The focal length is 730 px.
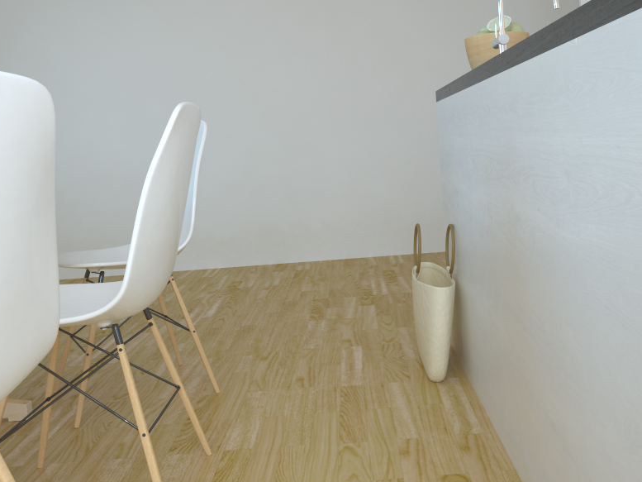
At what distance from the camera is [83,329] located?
3535 mm

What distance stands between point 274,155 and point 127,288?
11.4 feet

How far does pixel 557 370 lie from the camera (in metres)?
1.27

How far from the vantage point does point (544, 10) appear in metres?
4.72

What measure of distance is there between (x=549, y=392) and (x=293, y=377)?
1.32 meters

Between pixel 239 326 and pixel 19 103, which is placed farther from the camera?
pixel 239 326

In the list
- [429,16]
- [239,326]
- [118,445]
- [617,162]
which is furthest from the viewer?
[429,16]

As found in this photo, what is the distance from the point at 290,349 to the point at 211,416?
689 mm

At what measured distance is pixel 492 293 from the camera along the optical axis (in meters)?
1.84

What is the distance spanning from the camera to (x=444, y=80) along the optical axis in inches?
189

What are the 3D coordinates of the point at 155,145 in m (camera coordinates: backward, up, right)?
(-4.94, 0.64, -1.11)

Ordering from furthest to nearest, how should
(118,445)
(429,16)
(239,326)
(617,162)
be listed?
(429,16) > (239,326) > (118,445) > (617,162)

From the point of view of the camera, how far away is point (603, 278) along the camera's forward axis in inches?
38.9

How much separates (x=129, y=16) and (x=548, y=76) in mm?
4196

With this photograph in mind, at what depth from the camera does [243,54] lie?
15.9 feet

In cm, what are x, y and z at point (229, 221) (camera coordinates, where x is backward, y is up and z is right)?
(-499, 14, -62)

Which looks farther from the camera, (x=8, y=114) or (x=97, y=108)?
(x=97, y=108)

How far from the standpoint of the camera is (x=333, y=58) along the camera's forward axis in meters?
4.82

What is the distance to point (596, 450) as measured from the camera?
1.09m

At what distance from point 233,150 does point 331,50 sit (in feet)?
3.08

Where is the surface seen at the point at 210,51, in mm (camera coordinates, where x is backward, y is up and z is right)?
(-4840, 1260, -738)

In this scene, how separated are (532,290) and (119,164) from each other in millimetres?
4020

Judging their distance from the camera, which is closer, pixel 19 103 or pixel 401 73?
pixel 19 103
